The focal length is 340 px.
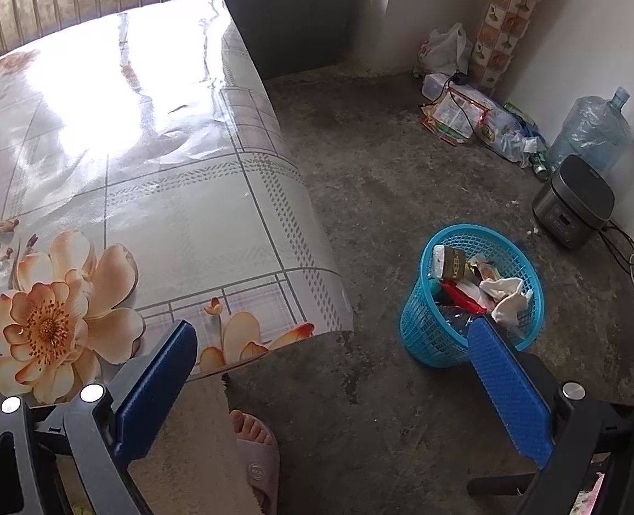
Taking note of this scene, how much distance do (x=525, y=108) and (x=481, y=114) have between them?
0.42 meters

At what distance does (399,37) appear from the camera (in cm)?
115.4

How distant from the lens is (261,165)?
0.798 feet

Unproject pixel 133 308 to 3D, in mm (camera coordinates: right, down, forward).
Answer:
(-103, 30, 169)

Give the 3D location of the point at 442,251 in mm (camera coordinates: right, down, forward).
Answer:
(209, -8, 535)

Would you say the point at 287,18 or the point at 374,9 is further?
the point at 374,9

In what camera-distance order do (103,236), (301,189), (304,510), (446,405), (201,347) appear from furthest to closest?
1. (446,405)
2. (304,510)
3. (301,189)
4. (103,236)
5. (201,347)

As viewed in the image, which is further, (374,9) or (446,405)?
(374,9)

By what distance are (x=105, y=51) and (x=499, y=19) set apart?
1.39 m

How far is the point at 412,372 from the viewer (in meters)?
0.65

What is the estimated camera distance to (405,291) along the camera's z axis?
749mm

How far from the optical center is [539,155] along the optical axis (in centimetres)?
106.4

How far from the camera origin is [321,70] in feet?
4.11

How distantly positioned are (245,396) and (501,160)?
1.14 m

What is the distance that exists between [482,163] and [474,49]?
23.91 inches

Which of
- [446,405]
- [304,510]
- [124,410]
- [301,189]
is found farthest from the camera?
[446,405]

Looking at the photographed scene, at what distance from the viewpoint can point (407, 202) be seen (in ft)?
2.94

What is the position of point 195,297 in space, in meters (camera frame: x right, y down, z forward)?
(-0.067, 0.023, 0.179)

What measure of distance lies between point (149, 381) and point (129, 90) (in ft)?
1.06

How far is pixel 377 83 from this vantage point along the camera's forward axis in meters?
1.25

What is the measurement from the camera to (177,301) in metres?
0.18

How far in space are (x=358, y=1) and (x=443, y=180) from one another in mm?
888

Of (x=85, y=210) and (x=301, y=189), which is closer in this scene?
(x=85, y=210)
